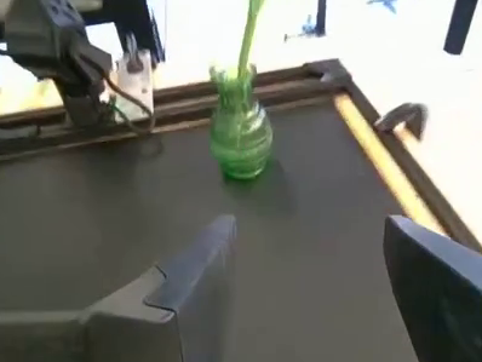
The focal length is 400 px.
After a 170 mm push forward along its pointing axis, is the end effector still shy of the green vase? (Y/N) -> Y
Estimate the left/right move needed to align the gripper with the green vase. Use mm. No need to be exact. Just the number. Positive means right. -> -54
